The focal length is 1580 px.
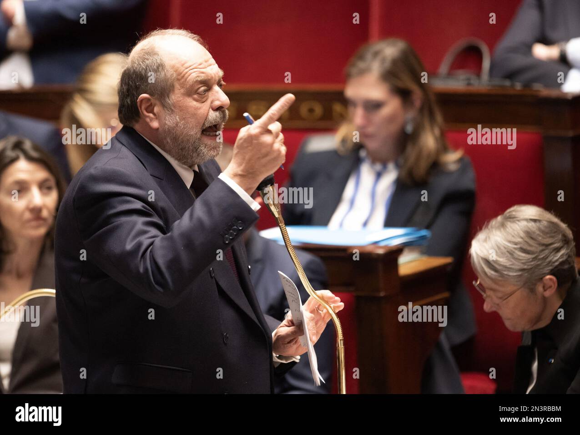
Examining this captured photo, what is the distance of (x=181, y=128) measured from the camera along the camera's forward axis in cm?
224

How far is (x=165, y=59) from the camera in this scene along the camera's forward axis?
2.22m

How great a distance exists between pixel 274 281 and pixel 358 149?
1542 mm

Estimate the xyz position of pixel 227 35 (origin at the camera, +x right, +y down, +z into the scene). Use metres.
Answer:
(-0.23, -0.67, 5.82)

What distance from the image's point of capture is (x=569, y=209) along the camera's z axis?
13.5 feet

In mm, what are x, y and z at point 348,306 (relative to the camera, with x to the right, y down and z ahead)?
(125, 192, 3404)

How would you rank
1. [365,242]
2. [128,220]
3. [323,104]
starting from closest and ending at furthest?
[128,220] → [365,242] → [323,104]

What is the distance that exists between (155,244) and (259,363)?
1.40ft

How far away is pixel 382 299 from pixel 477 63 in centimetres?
234

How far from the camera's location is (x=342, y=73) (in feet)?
19.4

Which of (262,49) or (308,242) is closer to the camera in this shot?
(308,242)

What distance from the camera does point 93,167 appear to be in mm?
2138

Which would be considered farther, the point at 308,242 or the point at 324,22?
the point at 324,22

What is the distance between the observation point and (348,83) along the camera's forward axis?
4.73m

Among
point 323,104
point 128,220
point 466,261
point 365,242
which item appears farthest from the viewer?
point 323,104

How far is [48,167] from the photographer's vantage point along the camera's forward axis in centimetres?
421

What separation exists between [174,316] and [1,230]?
2.07m

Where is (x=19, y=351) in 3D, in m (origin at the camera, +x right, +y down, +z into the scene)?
(-0.58, 0.29, 3.41)

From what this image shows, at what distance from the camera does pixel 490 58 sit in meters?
5.45

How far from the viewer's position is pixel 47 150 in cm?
467

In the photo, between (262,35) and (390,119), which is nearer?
(390,119)

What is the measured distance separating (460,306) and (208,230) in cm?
230

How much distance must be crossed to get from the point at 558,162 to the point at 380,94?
0.61 metres
